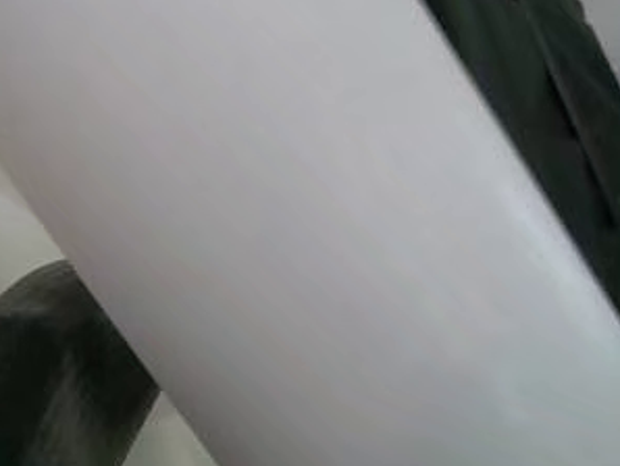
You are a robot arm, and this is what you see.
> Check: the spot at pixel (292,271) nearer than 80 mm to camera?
yes
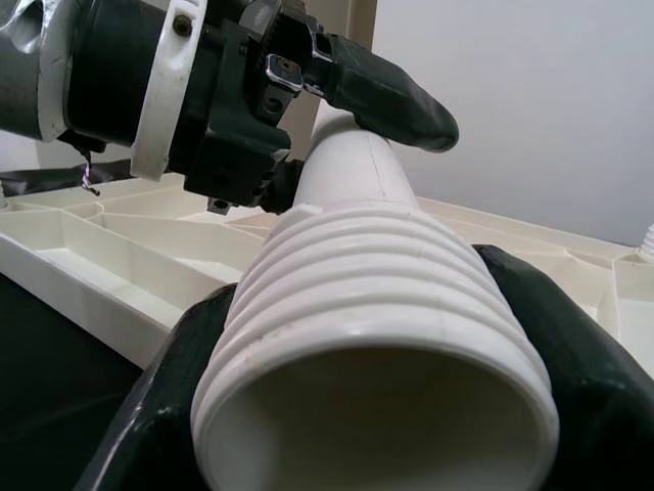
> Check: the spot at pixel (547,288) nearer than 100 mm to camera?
yes
